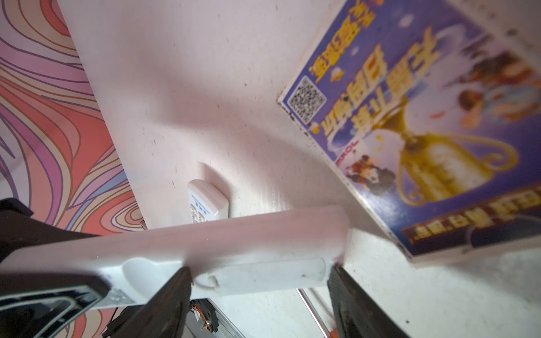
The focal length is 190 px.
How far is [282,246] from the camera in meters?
0.090

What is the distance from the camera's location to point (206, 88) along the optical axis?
0.153 meters

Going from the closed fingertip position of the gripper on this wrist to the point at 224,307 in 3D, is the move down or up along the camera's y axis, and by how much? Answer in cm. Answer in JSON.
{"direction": "down", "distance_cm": 17.0}

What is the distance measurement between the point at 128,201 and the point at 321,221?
669 mm

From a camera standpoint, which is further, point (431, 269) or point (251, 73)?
point (251, 73)

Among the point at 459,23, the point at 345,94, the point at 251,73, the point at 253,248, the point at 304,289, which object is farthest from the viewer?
the point at 304,289

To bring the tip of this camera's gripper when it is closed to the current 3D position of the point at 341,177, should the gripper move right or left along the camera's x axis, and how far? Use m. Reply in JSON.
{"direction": "right", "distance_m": 0.037}

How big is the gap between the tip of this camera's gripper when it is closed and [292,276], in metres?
0.018

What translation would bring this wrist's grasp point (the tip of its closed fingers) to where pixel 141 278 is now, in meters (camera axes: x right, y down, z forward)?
(-0.061, 0.003, 0.004)

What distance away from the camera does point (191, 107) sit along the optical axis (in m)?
0.179

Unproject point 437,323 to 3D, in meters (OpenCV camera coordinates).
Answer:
(0.089, 0.073, 0.095)

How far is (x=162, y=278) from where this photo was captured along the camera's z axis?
3.87 inches

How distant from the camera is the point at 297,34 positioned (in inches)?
3.64

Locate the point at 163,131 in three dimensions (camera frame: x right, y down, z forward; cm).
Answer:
(-12.3, -4.4, 24.3)

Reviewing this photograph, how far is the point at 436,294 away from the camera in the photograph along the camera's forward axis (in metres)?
0.091

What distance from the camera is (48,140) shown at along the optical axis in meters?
0.450

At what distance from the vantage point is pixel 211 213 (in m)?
0.175

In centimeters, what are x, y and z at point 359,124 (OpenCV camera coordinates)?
(3.8, -1.6, 7.1)

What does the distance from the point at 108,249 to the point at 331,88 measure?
126 millimetres

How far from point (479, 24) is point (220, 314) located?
0.440 m

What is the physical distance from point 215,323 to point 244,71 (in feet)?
1.449

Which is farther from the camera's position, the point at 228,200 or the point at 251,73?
the point at 228,200

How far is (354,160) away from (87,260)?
0.438 ft

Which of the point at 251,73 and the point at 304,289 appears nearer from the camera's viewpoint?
the point at 251,73

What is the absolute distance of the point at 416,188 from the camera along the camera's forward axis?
6.6 cm

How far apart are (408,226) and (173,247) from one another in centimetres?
10.2

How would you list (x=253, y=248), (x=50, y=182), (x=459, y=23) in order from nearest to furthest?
1. (x=459, y=23)
2. (x=253, y=248)
3. (x=50, y=182)
